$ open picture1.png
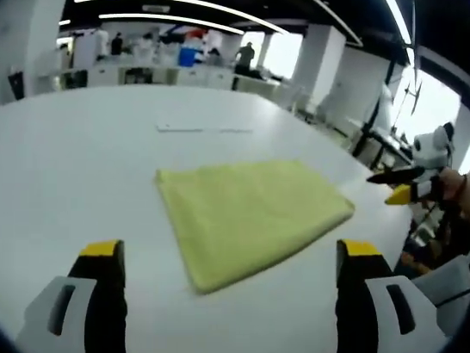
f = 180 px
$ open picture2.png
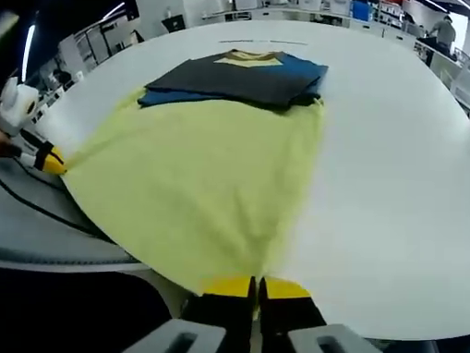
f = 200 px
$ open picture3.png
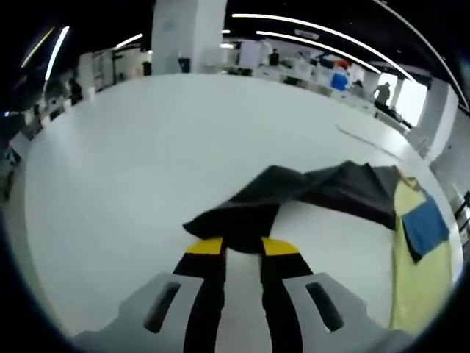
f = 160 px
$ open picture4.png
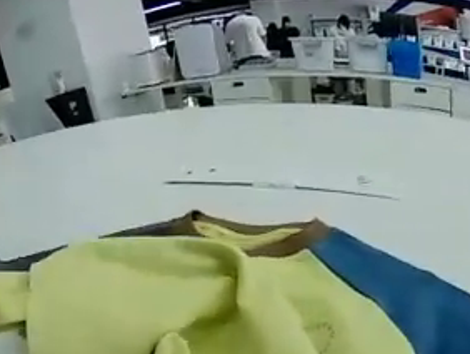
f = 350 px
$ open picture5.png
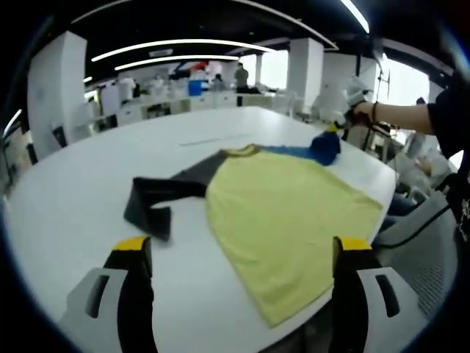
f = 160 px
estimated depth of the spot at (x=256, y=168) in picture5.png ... 40.5 cm
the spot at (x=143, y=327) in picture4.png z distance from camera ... 14.9 cm
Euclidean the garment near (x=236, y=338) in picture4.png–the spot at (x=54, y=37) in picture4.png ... 311.8 cm
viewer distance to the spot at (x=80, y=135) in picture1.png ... 33.5 cm
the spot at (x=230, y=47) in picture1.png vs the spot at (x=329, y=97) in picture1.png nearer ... The spot at (x=329, y=97) in picture1.png
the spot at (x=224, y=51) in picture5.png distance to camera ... 517.3 cm
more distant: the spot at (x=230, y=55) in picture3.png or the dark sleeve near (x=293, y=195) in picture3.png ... The spot at (x=230, y=55) in picture3.png
